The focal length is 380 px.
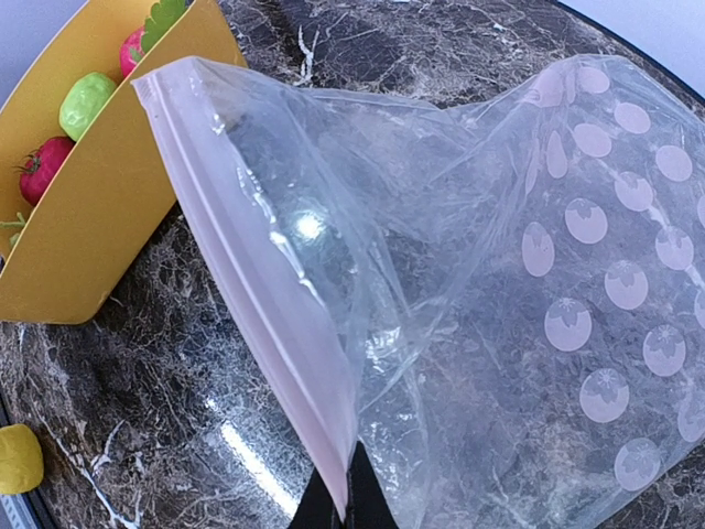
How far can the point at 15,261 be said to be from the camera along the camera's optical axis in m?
0.18

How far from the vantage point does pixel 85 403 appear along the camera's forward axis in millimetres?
271

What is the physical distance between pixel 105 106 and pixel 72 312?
17.1 cm

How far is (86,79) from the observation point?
27.1cm

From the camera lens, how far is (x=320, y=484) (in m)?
0.07

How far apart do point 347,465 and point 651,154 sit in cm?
28.2

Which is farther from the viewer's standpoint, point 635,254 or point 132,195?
point 132,195

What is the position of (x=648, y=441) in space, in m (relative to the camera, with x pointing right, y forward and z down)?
(0.189, 0.162, 0.109)

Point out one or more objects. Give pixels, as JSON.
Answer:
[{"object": "pale pink zipper strip", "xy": [243, 265]}]

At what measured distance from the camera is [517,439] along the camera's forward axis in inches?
7.38

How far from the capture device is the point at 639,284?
0.19 meters

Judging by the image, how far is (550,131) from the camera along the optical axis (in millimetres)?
223

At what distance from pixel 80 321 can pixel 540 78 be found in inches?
16.47

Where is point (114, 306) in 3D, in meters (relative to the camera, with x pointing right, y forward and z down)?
(-0.197, 0.285, 0.036)

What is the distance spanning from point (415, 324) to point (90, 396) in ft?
0.93

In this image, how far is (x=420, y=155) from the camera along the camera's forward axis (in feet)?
0.80

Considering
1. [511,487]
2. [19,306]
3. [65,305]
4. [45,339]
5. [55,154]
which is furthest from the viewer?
[45,339]

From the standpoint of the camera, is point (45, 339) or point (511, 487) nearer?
point (511, 487)
